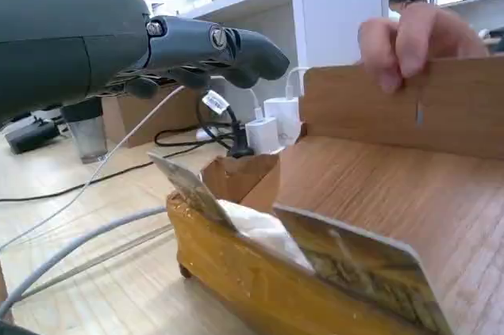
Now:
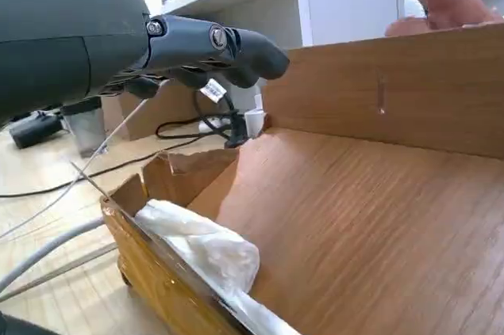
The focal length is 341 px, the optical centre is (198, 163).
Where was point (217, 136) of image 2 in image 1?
[216, 144]
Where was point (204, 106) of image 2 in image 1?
[205, 115]
